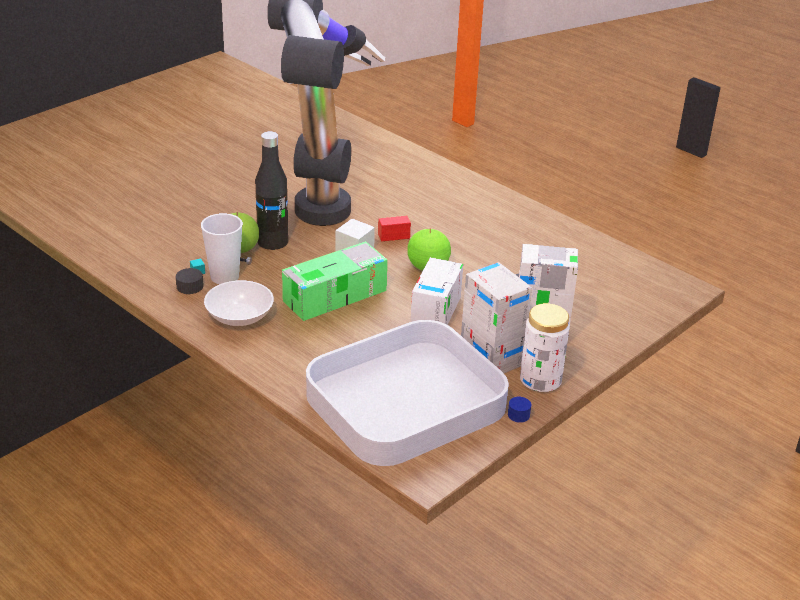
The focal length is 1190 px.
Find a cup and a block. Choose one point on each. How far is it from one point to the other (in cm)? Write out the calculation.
Cup: at (222, 246), depth ≈ 213.9 cm
Block: at (394, 228), depth ≈ 232.6 cm
Offset in the image plane ≈ 31.1 cm
Depth offset = 232.6 - 213.9 = 18.7 cm
Distance = sqrt(offset in the image plane^2 + depth offset^2) = sqrt(31.1^2 + 18.7^2) = 36.3 cm
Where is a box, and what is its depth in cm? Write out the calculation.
Location: (496, 315)
Opposite edges: (490, 361), (500, 264)
Size in pixels = sqrt((500 - 490)^2 + (361 - 264)^2) = 98 px
Actual size ≈ 16.3 cm
Depth = focal length * actual size / size in pixels = 1190 * 16.3 / 98 = 197.9 cm
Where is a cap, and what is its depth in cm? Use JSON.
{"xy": [519, 409], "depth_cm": 189.7}
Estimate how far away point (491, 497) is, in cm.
304.5
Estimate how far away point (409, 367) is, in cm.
201.0
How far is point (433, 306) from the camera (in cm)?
207.5
